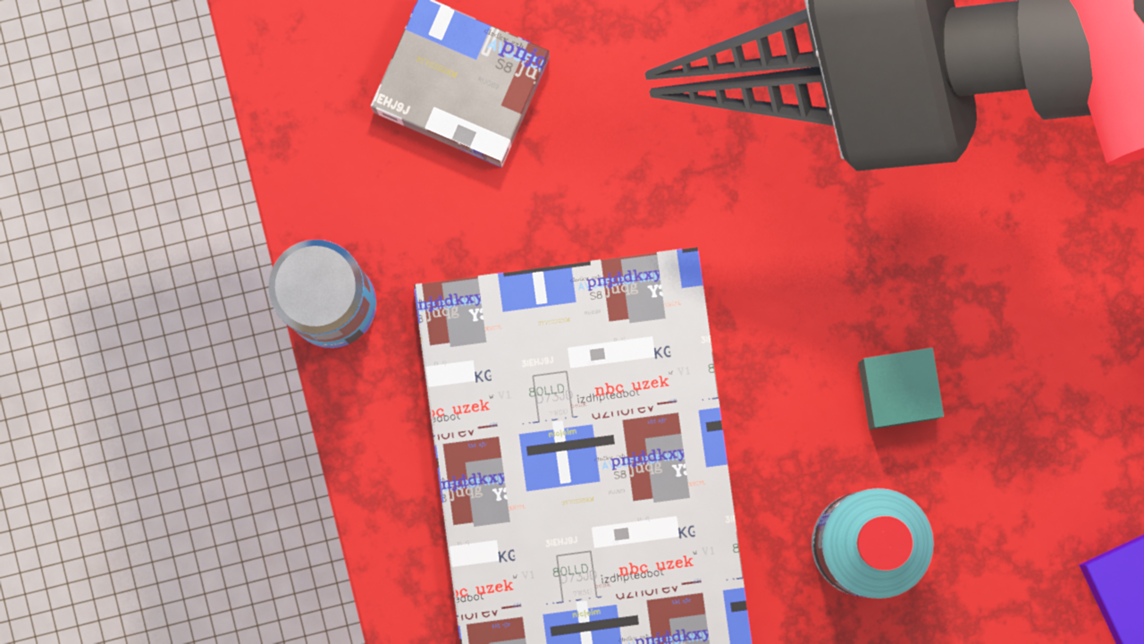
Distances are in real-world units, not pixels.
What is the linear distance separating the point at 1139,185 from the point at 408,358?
45.0 centimetres

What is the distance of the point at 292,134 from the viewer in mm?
2037

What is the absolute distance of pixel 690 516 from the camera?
199.9 cm

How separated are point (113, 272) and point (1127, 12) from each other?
3.849 ft

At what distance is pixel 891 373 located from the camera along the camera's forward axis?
1986mm

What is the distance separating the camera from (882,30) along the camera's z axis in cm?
176.4

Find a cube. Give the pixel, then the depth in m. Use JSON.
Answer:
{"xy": [900, 388], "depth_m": 1.985}

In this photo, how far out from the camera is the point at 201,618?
8.729 ft

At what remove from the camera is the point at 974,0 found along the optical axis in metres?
2.04

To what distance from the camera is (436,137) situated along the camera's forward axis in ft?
6.63

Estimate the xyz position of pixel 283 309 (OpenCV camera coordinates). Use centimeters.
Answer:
(-16.1, -0.7, 189.5)

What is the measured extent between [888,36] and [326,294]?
355mm

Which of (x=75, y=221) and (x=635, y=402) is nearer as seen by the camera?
(x=635, y=402)

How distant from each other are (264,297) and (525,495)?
721mm

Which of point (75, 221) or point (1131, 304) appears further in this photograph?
point (75, 221)

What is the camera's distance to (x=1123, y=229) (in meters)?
2.03

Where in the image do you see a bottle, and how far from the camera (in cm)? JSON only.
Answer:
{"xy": [872, 543], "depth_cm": 187.6}

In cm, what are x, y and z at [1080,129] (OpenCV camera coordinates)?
(30.5, -11.6, 203.7)
